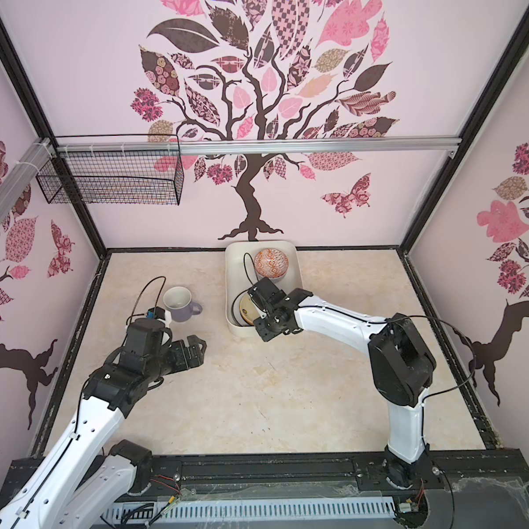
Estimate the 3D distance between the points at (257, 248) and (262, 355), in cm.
38.5
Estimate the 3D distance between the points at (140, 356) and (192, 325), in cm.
46.8
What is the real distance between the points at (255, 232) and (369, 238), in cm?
46.8
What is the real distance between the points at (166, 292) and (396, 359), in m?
0.696
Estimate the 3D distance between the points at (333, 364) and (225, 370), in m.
0.316
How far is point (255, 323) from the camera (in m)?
0.846
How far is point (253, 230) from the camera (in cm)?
122.2
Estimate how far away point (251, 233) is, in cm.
122.9
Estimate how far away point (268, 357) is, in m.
0.960
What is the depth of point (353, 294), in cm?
110.5
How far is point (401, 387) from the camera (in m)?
0.501
